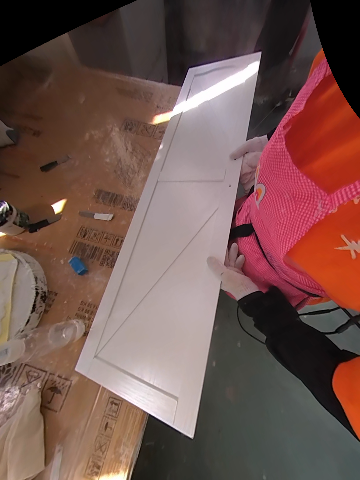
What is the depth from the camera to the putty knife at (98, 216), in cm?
56.9
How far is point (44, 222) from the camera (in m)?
0.557
